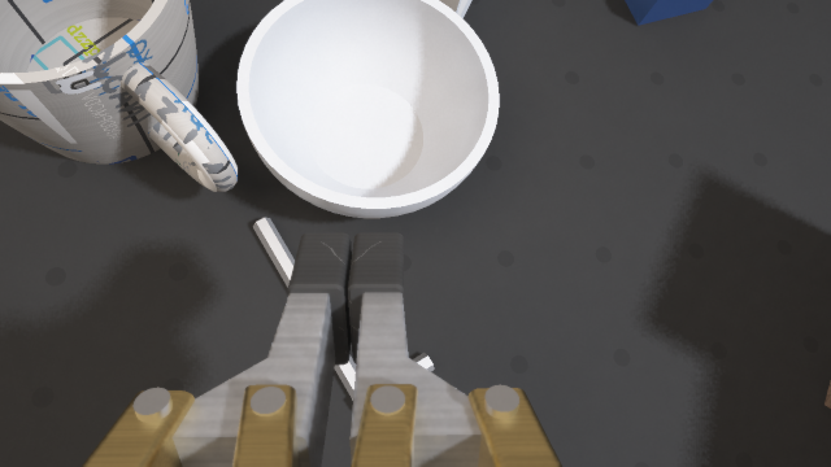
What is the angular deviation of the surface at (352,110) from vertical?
Roughly 90 deg
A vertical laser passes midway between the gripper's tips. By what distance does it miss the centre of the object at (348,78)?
Roughly 7.4cm
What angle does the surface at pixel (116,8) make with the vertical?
Roughly 10 deg
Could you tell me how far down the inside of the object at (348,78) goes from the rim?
Roughly 3.4cm
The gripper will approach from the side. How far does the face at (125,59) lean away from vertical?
Roughly 1 deg
